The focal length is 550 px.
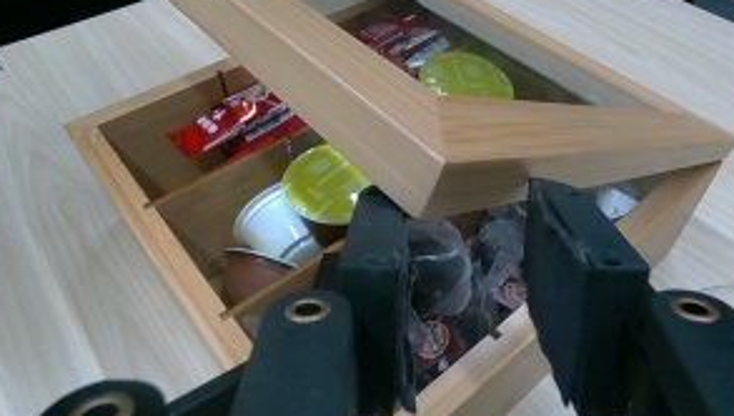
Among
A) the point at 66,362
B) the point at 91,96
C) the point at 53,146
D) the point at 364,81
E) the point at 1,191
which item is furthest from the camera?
the point at 91,96

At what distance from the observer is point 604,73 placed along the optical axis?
0.903 ft

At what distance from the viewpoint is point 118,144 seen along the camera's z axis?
0.960ft

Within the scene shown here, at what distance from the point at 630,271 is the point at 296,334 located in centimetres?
4.3

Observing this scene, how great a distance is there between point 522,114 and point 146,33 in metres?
0.420

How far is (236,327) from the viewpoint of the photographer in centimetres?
20.2

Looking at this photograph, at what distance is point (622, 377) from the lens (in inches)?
2.83

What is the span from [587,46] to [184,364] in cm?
38.1

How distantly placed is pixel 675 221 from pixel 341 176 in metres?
0.159

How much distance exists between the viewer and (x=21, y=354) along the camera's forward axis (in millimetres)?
285

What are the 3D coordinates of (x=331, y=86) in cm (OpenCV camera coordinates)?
(-0.6, -2.3, 10.5)

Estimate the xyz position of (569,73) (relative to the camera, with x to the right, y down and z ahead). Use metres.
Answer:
(0.108, -0.071, 0.277)

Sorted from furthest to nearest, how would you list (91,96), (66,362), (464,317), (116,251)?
1. (91,96)
2. (116,251)
3. (66,362)
4. (464,317)

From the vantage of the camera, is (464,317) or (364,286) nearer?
(364,286)

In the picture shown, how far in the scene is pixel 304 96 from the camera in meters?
0.114

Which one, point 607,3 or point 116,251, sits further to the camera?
point 607,3

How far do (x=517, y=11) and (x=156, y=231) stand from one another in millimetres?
381

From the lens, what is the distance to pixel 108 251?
32.3 cm

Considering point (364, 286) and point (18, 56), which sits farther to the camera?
point (18, 56)

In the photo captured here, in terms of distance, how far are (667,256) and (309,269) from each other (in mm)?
211

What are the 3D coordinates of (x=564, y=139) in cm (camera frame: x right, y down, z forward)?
(5.1, -1.8, 13.4)

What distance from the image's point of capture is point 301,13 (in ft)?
0.489

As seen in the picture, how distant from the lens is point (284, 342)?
2.54 inches
